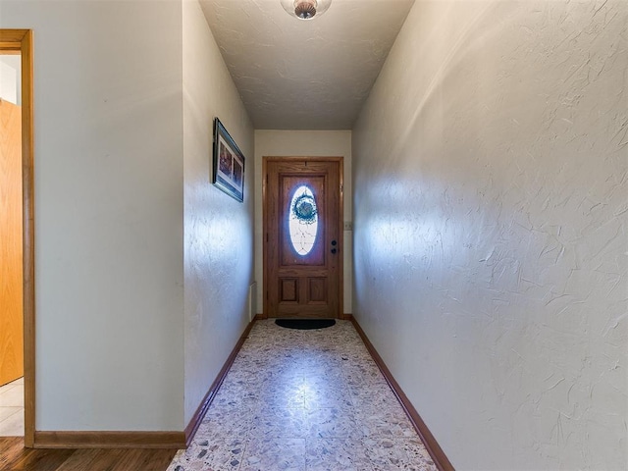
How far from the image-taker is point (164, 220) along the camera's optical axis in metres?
1.46

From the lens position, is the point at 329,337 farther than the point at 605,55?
Yes

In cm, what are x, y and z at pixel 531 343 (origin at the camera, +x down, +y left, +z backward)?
(29, -58, -80)

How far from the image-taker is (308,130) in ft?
12.4

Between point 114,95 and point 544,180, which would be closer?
point 544,180

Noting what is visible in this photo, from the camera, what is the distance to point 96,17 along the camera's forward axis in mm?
1462

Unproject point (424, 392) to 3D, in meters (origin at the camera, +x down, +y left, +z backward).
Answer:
(0.79, -0.56, -1.51)

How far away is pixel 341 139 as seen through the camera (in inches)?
151

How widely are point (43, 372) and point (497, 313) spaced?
2007 millimetres

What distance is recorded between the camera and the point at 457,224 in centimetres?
119

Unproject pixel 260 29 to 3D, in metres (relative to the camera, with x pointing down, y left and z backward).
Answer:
(-1.31, 0.34, -1.91)

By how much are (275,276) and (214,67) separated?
2.48m

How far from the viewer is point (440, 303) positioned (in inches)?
52.6

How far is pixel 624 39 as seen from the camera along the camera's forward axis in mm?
574

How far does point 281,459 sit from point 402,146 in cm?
178

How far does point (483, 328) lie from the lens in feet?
3.34

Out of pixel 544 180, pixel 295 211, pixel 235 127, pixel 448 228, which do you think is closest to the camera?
pixel 544 180

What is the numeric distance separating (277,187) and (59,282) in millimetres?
2649

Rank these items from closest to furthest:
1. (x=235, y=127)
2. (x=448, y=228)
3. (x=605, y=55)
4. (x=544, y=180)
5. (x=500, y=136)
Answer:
(x=605, y=55) → (x=544, y=180) → (x=500, y=136) → (x=448, y=228) → (x=235, y=127)

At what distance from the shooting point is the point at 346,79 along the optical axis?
2555 mm

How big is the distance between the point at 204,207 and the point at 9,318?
1661mm

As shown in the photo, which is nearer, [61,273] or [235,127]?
[61,273]

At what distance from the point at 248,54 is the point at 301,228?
6.98ft
